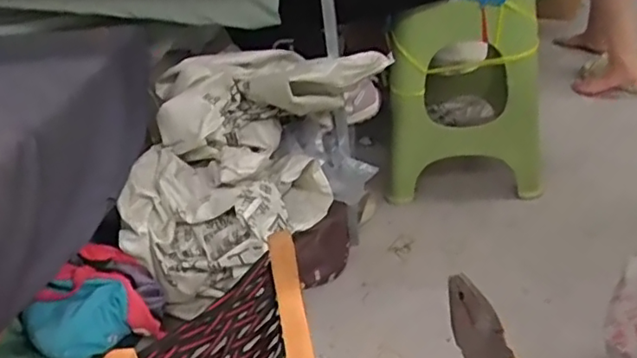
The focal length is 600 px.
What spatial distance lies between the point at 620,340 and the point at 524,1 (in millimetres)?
639

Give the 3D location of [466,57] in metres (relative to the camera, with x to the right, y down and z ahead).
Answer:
(0.361, -0.296, 1.455)

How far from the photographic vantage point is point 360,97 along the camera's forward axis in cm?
124.6

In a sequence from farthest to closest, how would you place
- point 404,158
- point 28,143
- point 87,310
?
point 404,158, point 87,310, point 28,143

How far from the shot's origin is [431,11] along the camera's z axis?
3.623 ft

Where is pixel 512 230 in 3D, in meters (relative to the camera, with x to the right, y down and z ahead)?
(0.433, 0.115, 1.333)

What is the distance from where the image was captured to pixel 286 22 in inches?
43.27

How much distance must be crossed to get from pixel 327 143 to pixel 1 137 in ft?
1.928

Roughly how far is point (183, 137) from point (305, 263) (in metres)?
0.302

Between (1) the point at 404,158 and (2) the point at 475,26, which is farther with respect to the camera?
(1) the point at 404,158

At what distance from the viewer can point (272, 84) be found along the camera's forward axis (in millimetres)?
951

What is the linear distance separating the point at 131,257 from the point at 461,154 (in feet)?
2.392

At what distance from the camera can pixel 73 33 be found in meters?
1.013

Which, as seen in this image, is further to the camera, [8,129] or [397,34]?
[397,34]

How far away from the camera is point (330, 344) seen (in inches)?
38.51

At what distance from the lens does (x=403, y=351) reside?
961 mm

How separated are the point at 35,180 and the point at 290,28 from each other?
22.55 inches

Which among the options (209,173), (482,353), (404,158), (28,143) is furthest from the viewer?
(404,158)

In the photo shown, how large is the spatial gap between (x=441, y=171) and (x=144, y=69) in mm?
653

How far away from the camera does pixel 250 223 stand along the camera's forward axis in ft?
3.077

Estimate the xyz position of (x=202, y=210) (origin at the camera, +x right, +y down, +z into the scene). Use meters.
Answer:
(-0.189, 0.051, 0.971)

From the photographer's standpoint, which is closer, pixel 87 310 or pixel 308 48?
pixel 87 310

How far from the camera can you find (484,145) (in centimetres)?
126.6
